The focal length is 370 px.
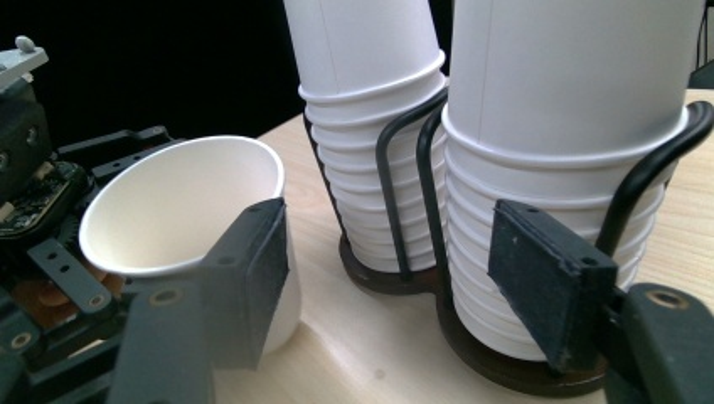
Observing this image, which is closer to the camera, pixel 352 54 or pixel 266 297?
pixel 266 297

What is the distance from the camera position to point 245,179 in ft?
0.692

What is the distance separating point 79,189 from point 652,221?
0.257 metres

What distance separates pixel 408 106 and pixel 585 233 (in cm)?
10.2

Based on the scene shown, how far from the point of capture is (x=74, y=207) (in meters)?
0.173

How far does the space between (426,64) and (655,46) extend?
4.05 inches

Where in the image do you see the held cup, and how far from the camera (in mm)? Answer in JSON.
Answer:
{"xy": [186, 202], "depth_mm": 205}

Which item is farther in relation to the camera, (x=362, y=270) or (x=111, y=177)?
(x=362, y=270)

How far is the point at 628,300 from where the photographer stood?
0.204 ft

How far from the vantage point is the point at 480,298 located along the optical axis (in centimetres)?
18.2

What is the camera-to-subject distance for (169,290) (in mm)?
69

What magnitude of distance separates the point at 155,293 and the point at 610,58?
5.21 inches

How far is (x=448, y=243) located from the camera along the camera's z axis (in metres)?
0.199

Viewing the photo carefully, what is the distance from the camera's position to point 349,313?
25.5 centimetres

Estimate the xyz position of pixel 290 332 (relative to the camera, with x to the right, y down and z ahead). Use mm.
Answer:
(-43, 86, 239)

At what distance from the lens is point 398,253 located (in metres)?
0.239

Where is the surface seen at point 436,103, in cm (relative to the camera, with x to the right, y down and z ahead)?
(4.2, -5.1, 19.1)

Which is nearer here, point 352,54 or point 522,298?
point 522,298
